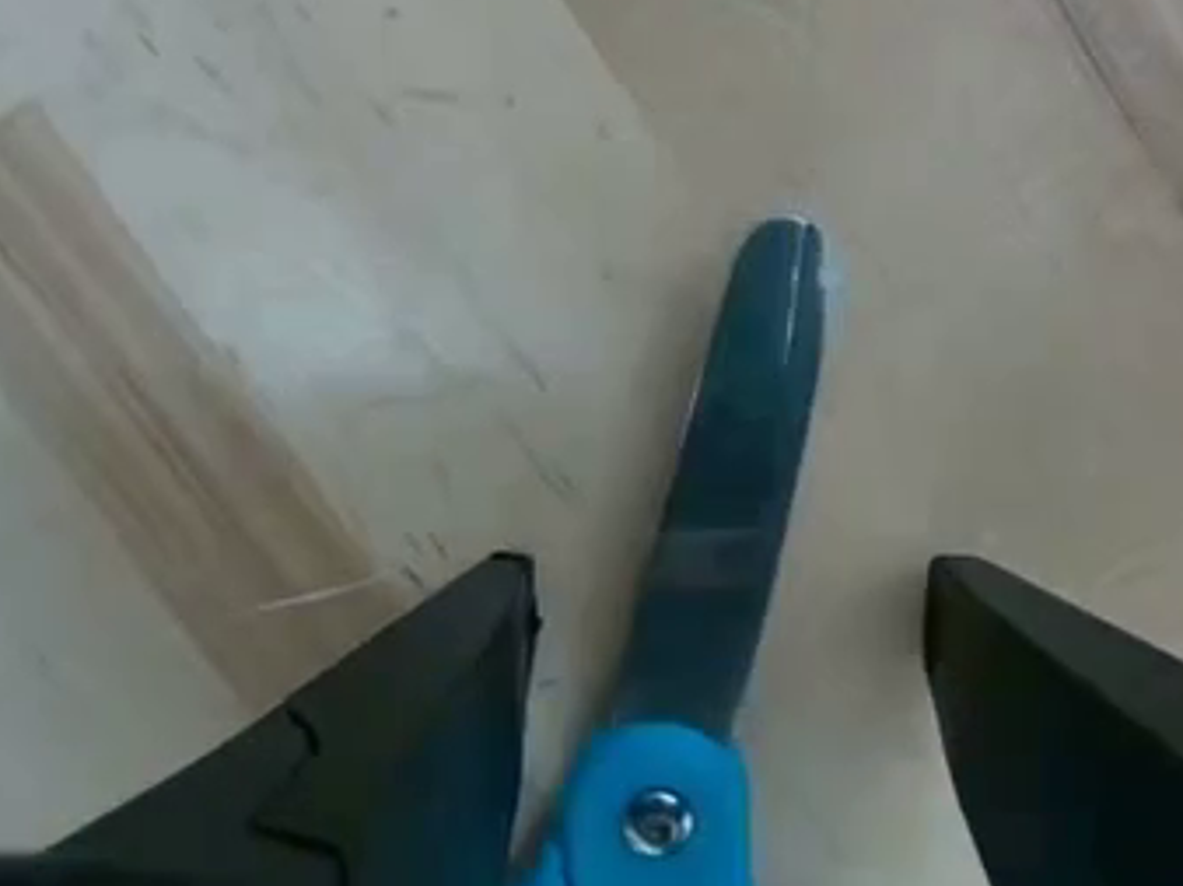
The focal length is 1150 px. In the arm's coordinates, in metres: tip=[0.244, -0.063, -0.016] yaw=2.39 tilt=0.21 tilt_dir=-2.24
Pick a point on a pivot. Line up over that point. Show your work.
Pivot: pixel (656, 824)
Where the gripper would land: (752, 623)
Gap right in the image ≈ -0.009 m
Gap up in the image ≈ -0.018 m
Image right, in the arm's axes = (cos(yaw), sin(yaw)) = (cos(2.39), sin(2.39)) = (-0.731, 0.683)
Image up, in the arm's axes = (-sin(yaw), cos(yaw)) = (-0.683, -0.731)
Move = gap right * image right + gap up * image up = -0.009 * (-0.731, 0.683) + (-0.018) * (-0.683, -0.731) = (0.019, 0.007) m
New position = tip + move = (0.244, -0.063) + (0.019, 0.007) = (0.263, -0.056) m
Distance to move = sqrt(0.019^2 + 0.007^2) = 0.02025 m
Lined up to begin with (within 0.02 m)? 0.02025 >= 0.02, so no
